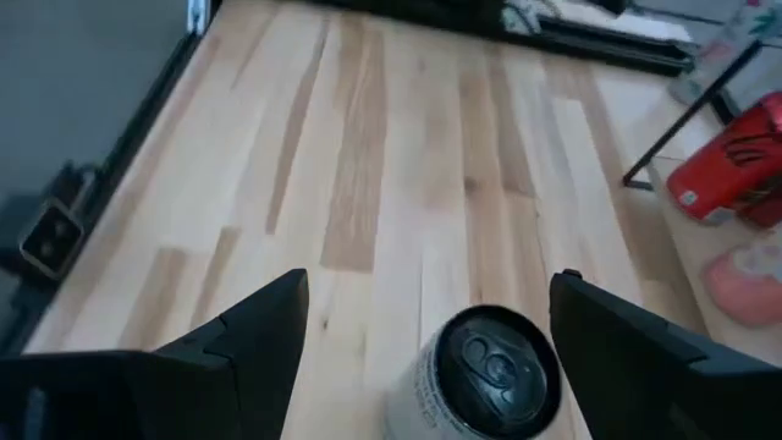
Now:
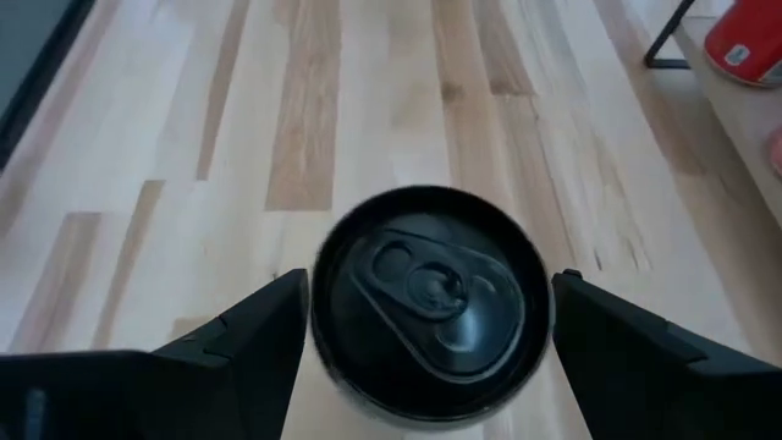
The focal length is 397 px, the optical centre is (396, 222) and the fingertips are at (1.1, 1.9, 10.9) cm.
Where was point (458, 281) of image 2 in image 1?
[512, 368]
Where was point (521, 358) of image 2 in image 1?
[537, 416]
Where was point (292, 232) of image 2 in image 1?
[341, 290]
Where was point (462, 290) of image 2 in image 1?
[514, 373]
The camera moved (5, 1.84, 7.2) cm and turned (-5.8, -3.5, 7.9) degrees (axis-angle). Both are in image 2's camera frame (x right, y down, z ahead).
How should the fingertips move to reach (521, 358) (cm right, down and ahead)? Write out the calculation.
Same point in image 1: (537, 416)
Lens distortion: small
Without the rotation = (537, 416) rotated by (5.8, 3.5, -7.9) degrees = (581, 351)
Disparity in x = 581 - 521 = 60 px
Pixels from centre = 581 - 396 = 185 px
Depth = (focal length * move right - pixels from centre * move ahead) / disparity = (397 * 5 - 185 * 7.2) / 60 = (1985 - 1332) / 60 = 653 / 60 = 10.9 cm
Right of the camera = (x - centre x) * depth / focal length = (521 - 396) * 10.9 / 397 = 3.4 cm
Down from the camera = (y - centre y) * depth / focal length = (358 - 222) * 10.9 / 397 = 3.7 cm
Offset = (right, down, depth) - fingertips = (3.4, 3.7, 10.9) - (1.1, 1.9, 10.9) = (2.3, 1.8, 0.0) cm
Would the fingertips close on that exact spot? maybe
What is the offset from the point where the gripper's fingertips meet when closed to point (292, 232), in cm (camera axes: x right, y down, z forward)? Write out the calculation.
Same point in image 1: (341, 290)
Lens distortion: small
Without the rotation = (341, 290) rotated by (5.8, 3.5, -7.9) degrees = (373, 254)
Disparity in x = 373 - 292 = 81 px
Pixels from centre = 373 - 396 = -23 px
Depth = (focal length * move right - pixels from centre * move ahead) / disparity = (397 * 5 - (-23) * 7.2) / 81 = (1985 - (-165.6)) / 81 = 2150.6 / 81 = 26.6 cm
Right of the camera = (x - centre x) * depth / focal length = (292 - 396) * 26.6 / 397 = -7.0 cm
Down from the camera = (y - centre y) * depth / focal length = (232 - 222) * 26.6 / 397 = 0.7 cm
Offset = (right, down, depth) - fingertips = (-7.0, 0.7, 26.6) - (1.1, 1.9, 10.9) = (-8.1, -1.2, 15.7) cm
Would the fingertips close on that exact spot? no
